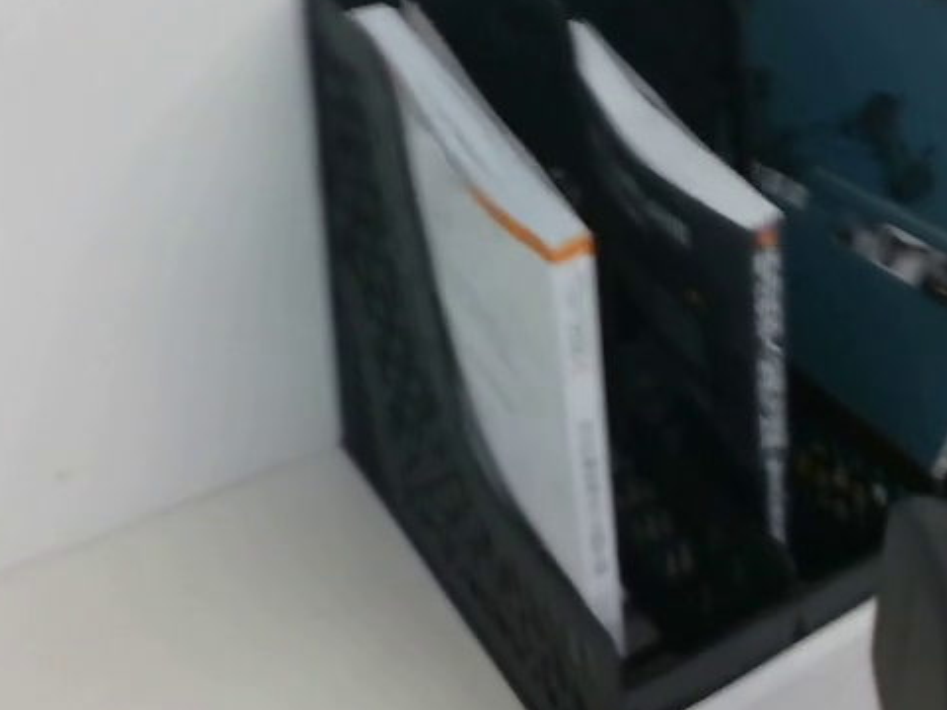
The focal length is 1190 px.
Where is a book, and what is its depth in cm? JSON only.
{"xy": [511, 249], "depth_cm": 39.6}
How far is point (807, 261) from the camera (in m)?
0.599
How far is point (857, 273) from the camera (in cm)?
56.9
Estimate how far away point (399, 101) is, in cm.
45.8
